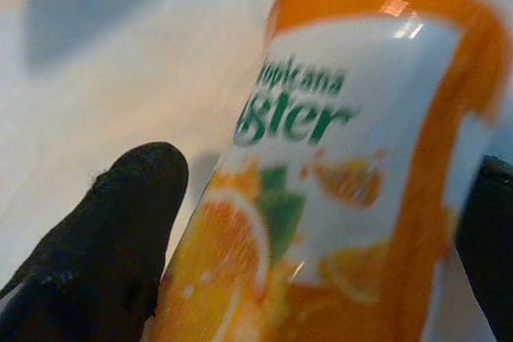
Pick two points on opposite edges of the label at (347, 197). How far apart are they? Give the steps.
True size ~ 4.8 cm
Endpoints: (221, 156), (454, 233)
Size in pixels = sqrt((454 - 221)**2 + (233 - 156)**2) = 245 px
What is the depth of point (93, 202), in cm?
7.1
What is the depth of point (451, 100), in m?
0.072
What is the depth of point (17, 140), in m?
0.160
